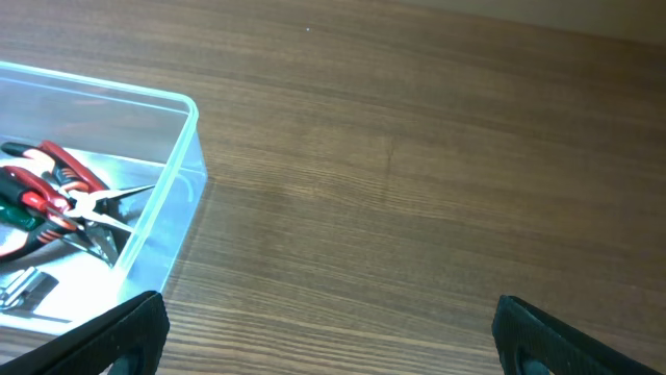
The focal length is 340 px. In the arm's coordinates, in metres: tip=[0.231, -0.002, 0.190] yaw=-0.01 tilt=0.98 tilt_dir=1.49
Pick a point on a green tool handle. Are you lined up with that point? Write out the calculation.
Green tool handle: pixel (24, 222)
Where the gripper would land if it went straight down: (301, 362)
Gap right in the image ~ -0.248 m
Gap up in the image ~ 0.103 m
Image right, in the arm's axes = (cos(yaw), sin(yaw)) = (cos(-0.01), sin(-0.01)) = (1.000, -0.010)
Image up, in the arm's axes = (-sin(yaw), cos(yaw)) = (0.010, 1.000)
Move = gap right * image right + gap up * image up = -0.248 * (1.000, -0.010) + 0.103 * (0.010, 1.000) = (-0.247, 0.105) m
Target = tip + move = (0.231, -0.002) + (-0.247, 0.105) = (-0.016, 0.103) m
Length of the move = sqrt((-0.247)**2 + 0.105**2) = 0.268 m
Lined up (within 0.02 m)? 0.268 >= 0.02, so no
